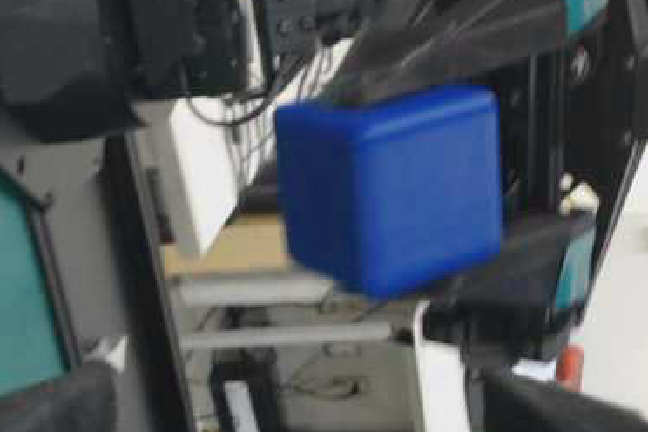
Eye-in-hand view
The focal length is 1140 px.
is the block over 3 cm wide
A) Yes
B) No
A)

How far does the camera sit from the block?
A) 42 cm
B) 15 cm
C) 25 cm
D) 9 cm
C)

